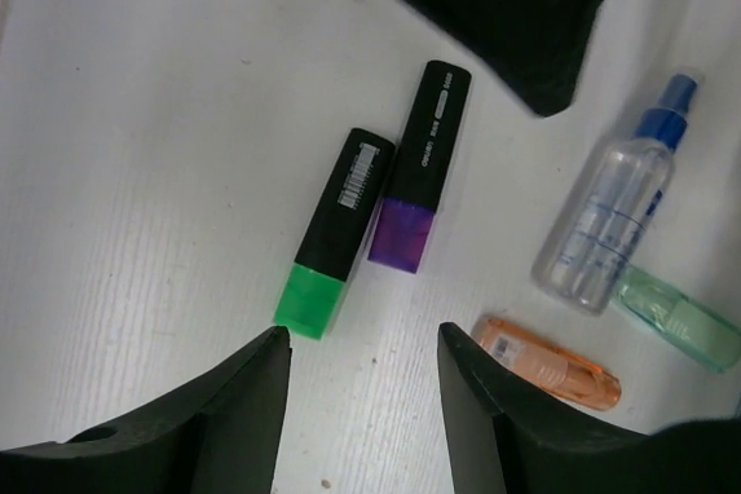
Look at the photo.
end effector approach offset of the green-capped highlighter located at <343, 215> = 9.9 centimeters.
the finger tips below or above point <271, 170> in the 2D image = Below.
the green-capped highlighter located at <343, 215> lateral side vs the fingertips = Left.
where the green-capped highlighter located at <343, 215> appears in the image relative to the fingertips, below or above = Above.
